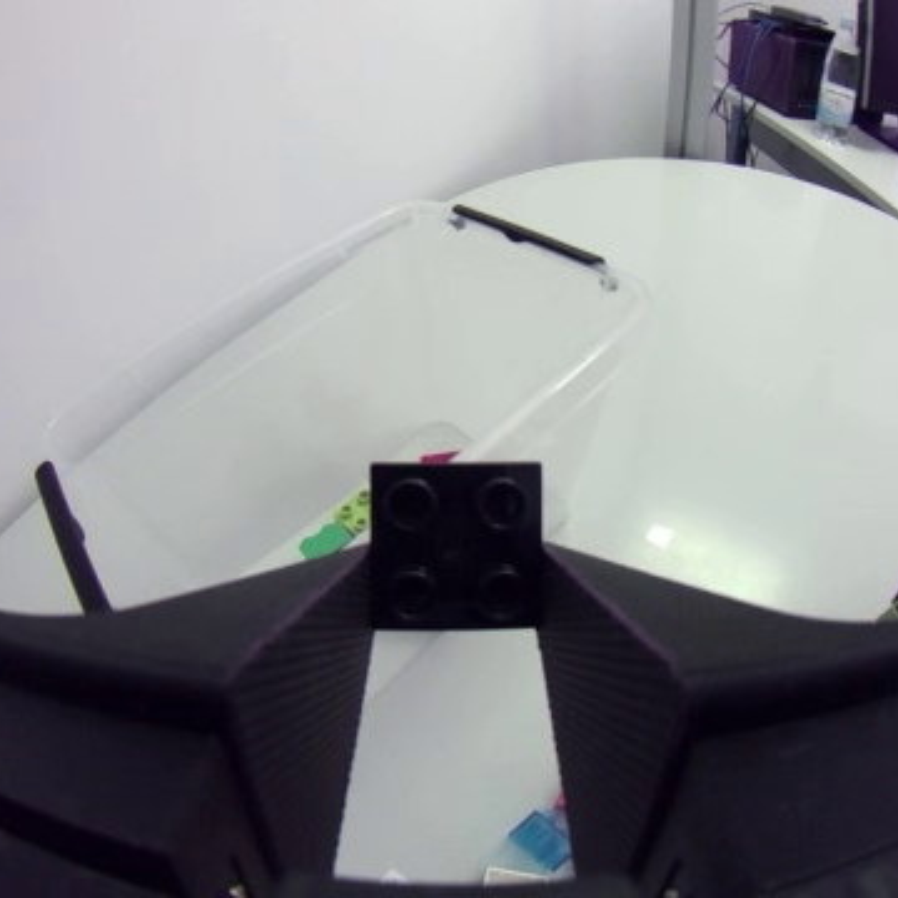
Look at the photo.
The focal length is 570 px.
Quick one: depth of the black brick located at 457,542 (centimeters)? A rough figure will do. 10 centimeters
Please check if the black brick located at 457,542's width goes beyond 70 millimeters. No
